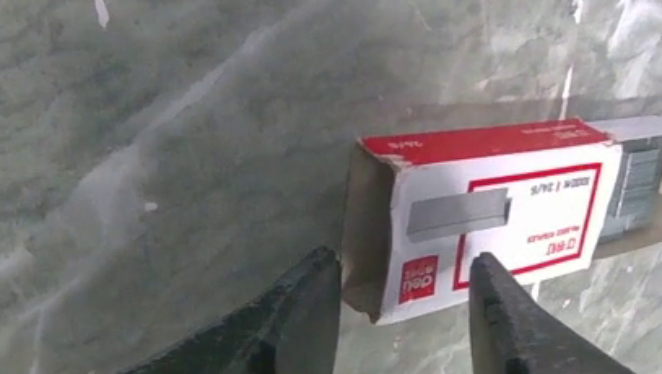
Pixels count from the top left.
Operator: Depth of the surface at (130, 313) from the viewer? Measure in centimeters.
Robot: Maybe 14 centimeters.
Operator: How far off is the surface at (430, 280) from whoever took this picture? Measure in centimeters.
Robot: Roughly 15 centimeters from the viewpoint.
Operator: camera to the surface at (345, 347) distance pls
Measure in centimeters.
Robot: 17 centimeters, roughly.
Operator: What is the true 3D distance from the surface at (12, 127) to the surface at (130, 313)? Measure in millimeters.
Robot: Around 42 millimeters.
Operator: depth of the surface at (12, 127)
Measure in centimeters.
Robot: It's about 12 centimeters away.
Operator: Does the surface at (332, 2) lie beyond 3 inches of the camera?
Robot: yes
